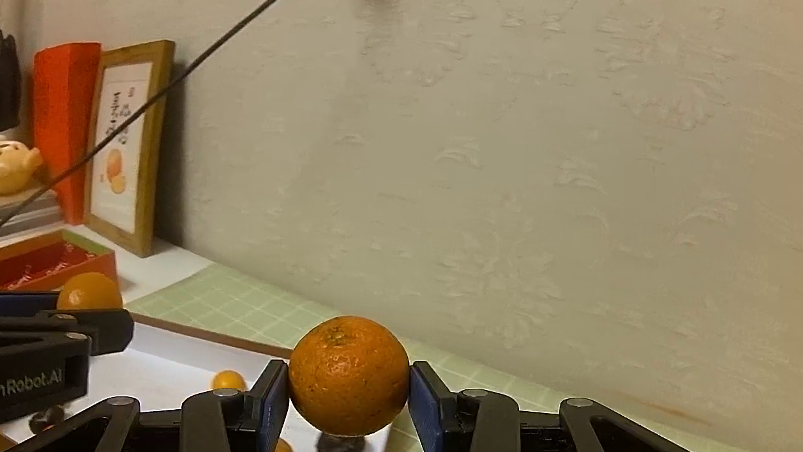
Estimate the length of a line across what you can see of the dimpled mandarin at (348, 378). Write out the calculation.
Physical size ≈ 3.6 cm
Opposite edges: (348, 316), (348, 435)
Size in pixels = 435 - 316 = 119 px
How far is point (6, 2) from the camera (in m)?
1.218
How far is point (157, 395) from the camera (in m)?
0.411
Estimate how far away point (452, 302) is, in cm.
53.0
